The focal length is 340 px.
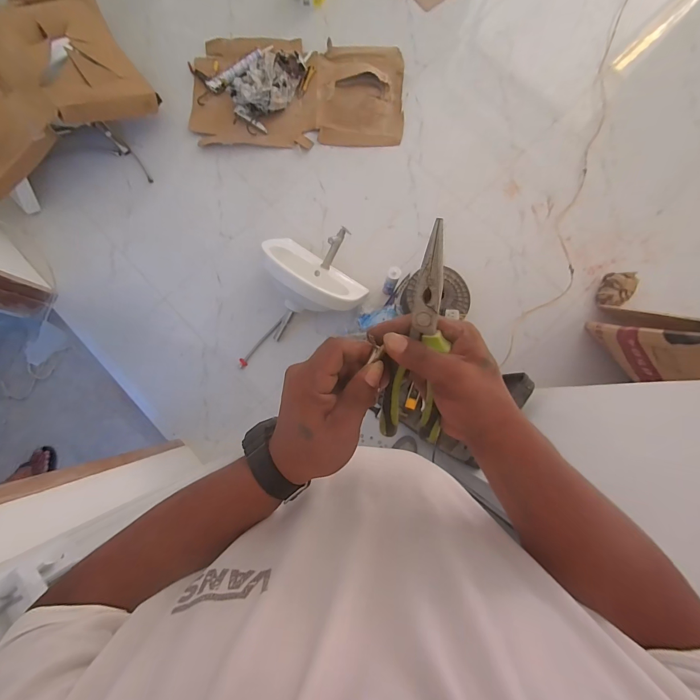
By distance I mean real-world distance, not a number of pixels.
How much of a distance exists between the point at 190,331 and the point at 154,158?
0.883m

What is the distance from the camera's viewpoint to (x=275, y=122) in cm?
160.1

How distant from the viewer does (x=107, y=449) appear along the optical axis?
147.7 cm

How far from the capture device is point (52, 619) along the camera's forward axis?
24.0 cm

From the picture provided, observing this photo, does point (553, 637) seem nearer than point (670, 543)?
Yes

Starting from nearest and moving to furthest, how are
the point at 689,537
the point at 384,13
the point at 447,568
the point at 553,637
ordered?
the point at 553,637
the point at 447,568
the point at 689,537
the point at 384,13

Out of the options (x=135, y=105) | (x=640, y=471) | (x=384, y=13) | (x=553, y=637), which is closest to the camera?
(x=553, y=637)

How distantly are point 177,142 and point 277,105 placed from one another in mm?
505

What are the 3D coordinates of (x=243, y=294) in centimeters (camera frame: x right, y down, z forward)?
(-46.4, -23.9, 145.9)

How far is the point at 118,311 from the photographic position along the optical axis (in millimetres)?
1442

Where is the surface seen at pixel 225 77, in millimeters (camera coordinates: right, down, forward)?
(-615, -1335, 1635)

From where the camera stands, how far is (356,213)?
5.083 feet

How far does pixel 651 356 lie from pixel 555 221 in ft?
2.767

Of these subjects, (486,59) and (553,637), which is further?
(486,59)

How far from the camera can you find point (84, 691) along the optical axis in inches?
7.05

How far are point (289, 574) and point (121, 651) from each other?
0.102 metres

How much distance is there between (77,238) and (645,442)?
2.171m

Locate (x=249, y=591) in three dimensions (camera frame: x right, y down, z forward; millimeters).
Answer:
(-64, 154, 217)

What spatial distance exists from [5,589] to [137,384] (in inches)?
46.41

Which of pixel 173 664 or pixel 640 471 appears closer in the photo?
pixel 173 664

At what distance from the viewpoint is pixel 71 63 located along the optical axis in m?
1.289

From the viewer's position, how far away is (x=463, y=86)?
1773mm

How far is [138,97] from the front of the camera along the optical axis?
4.888 ft
